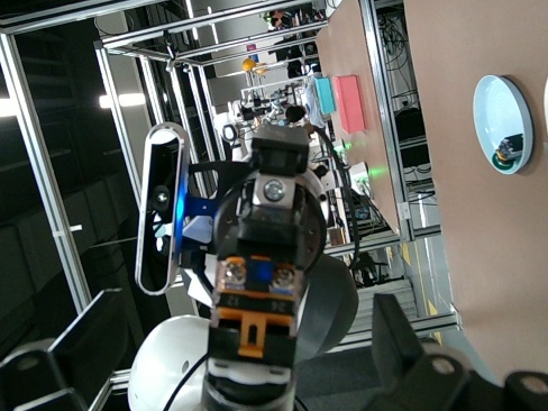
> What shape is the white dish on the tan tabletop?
The white dish is round.
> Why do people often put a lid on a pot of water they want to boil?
A lid keeps the heat in, so the water boils faster.
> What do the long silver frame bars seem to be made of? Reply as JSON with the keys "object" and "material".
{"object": "silver frame bars", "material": "metal"}
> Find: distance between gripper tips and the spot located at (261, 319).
The spot located at (261, 319) lies roughly 0.085 metres from the fingertips.
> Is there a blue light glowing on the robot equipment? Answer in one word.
Yes
